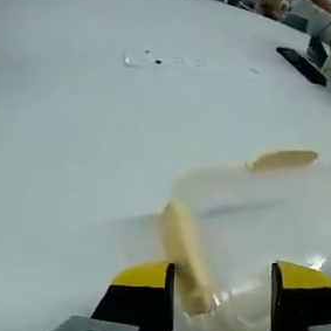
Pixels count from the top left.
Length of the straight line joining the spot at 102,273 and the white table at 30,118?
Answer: approx 0.176 meters
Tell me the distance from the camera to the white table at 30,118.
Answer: 0.238 meters.
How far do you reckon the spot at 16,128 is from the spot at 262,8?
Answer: ~2.542 meters
